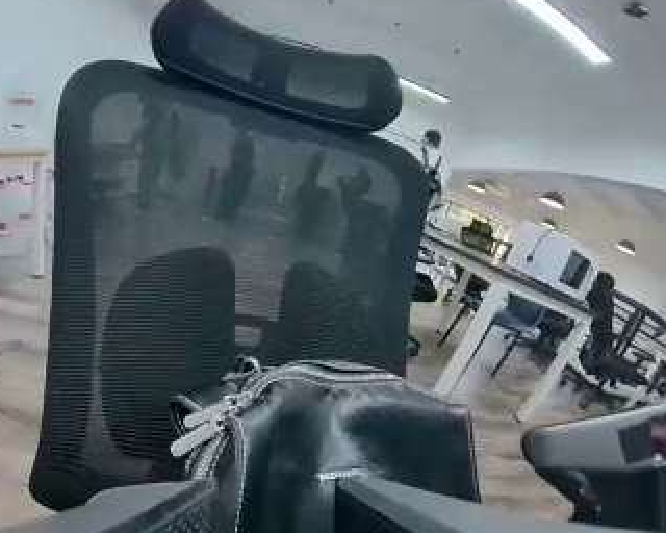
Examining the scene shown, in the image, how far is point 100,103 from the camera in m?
0.289

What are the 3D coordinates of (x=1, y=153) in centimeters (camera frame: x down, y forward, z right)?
(-60.7, 93.6, -141.3)

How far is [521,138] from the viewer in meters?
4.636

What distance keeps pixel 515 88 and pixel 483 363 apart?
4.287 m

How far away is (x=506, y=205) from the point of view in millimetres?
5423

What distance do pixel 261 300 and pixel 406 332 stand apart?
0.218 meters

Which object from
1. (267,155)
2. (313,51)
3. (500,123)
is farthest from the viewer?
(500,123)

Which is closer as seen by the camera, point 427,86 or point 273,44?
point 273,44

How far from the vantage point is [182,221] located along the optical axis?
313 mm

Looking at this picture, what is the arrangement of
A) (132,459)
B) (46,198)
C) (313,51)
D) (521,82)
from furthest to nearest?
(521,82), (46,198), (313,51), (132,459)

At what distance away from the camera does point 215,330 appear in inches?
12.07

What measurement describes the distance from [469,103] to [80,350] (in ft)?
19.309

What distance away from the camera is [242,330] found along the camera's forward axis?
0.322 m

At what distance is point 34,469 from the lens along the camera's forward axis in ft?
0.598

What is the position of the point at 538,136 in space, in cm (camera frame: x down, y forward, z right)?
(-199.7, 438.9, 303.6)

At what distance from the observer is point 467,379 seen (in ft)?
6.527

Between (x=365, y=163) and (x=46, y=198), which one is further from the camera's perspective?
(x=46, y=198)

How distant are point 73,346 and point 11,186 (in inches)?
90.96

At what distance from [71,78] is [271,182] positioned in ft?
0.895

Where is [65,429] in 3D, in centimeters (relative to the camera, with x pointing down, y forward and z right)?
(14.8, 20.4, -25.3)

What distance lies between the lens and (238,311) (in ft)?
1.064

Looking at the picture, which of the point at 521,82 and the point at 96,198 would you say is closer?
the point at 96,198

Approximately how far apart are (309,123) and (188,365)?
0.360 meters
